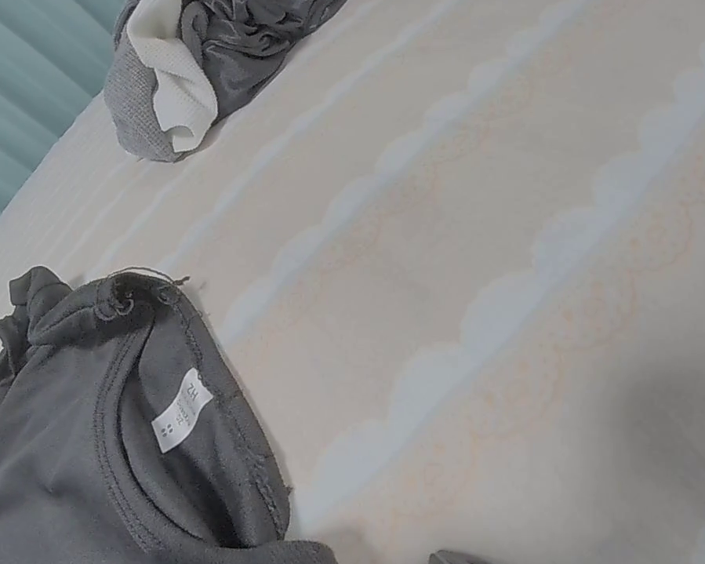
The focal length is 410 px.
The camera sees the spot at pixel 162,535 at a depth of 9.7 centimeters.
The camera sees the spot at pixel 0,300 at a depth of 38.2 centimeters.
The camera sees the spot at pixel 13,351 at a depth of 22.0 centimeters.
